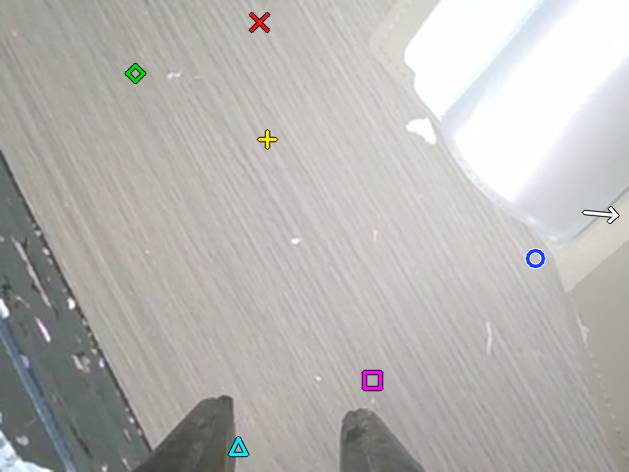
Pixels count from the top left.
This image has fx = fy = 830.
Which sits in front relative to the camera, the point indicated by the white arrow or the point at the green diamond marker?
The point indicated by the white arrow.

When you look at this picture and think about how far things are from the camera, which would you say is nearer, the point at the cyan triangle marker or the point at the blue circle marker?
The point at the blue circle marker.

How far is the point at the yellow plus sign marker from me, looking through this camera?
28.9 centimetres.

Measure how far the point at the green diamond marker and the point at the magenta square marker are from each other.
14.8 centimetres.

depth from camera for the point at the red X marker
28.2 centimetres.

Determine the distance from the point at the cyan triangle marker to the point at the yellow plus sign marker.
12.2 centimetres.

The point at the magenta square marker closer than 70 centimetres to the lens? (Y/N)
Y.

